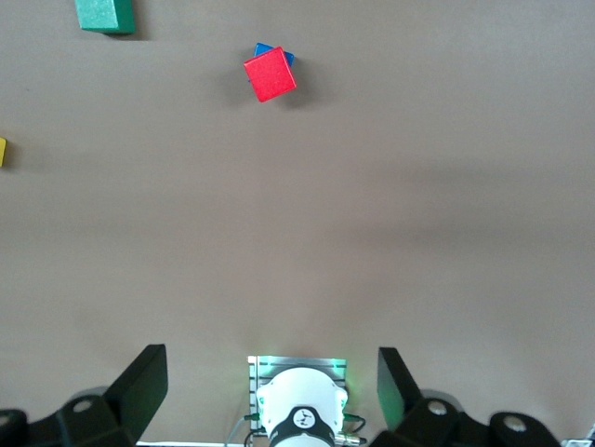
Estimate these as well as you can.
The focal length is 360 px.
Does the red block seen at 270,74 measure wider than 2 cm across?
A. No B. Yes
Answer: B.
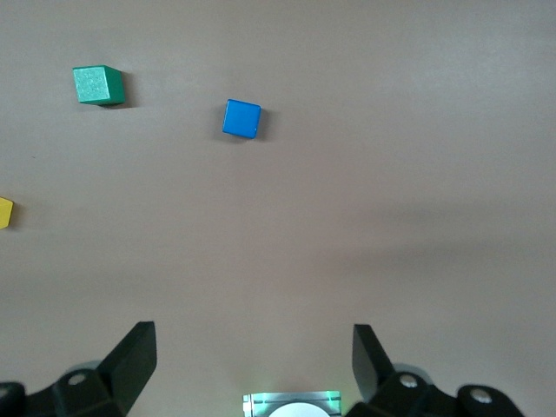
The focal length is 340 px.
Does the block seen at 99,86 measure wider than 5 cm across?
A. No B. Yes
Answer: B.
